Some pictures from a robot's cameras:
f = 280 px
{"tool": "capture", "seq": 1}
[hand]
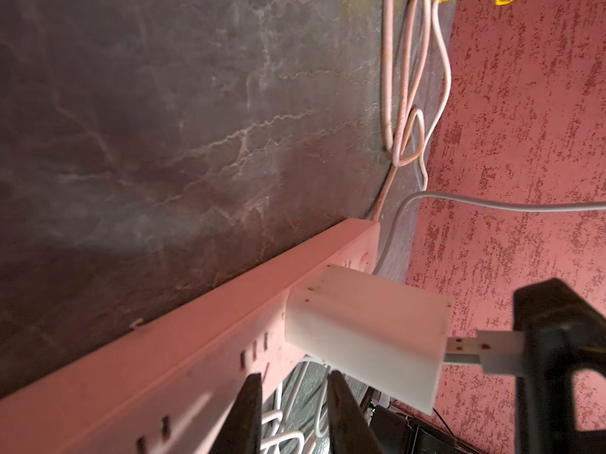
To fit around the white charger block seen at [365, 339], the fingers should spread 57 mm.
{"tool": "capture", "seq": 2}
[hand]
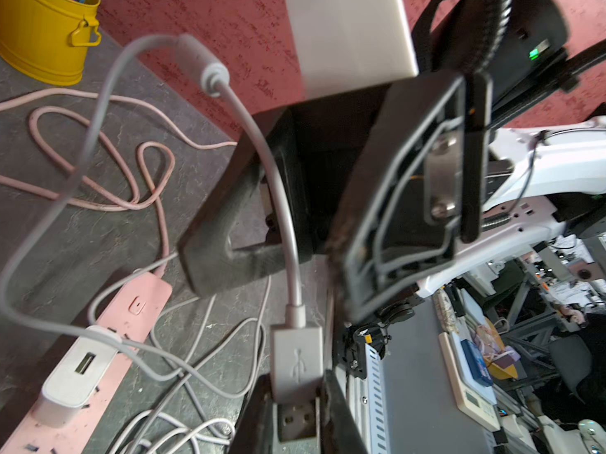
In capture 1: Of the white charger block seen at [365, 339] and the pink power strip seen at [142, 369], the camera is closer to the pink power strip.
